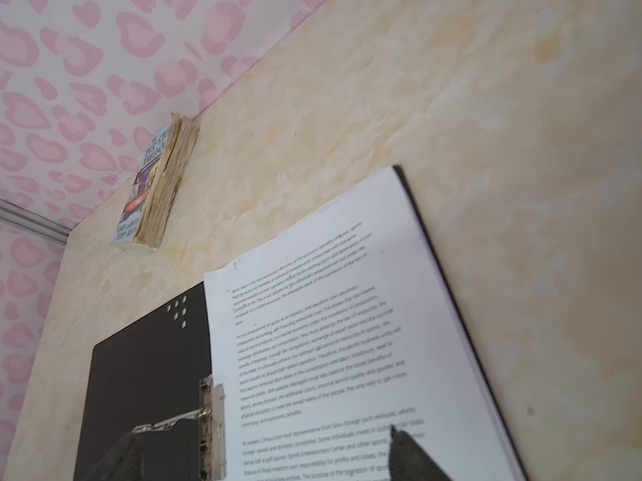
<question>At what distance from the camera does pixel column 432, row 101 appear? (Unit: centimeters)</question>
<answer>28.9</answer>
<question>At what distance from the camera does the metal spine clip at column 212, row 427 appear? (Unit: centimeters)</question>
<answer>27.8</answer>
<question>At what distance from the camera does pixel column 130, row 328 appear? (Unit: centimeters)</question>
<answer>41.1</answer>
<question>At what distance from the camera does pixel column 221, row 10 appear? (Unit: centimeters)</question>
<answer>45.0</answer>
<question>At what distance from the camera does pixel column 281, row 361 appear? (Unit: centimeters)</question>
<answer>26.9</answer>
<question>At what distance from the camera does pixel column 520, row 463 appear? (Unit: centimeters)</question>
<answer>17.7</answer>
